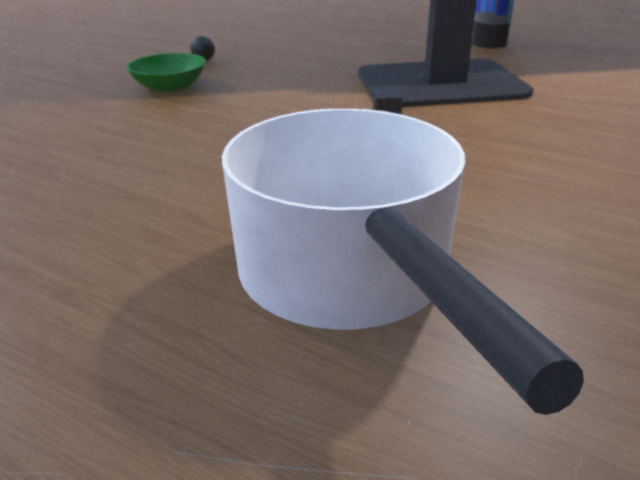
(1) I'd like the distance from the camera to the cube at pixel (388, 101). I need it in centimeters.
Solution: Its depth is about 69.1cm.
(2) Depth check: which is nearer the camera, the bowl at pixel (164, 67) or the pot at pixel (341, 252)?
Solution: It looks like the pot is nearer.
(3) Is the monitor at pixel (447, 65) nearer the camera than pixel (450, 310) is? (yes/no)
Solution: no
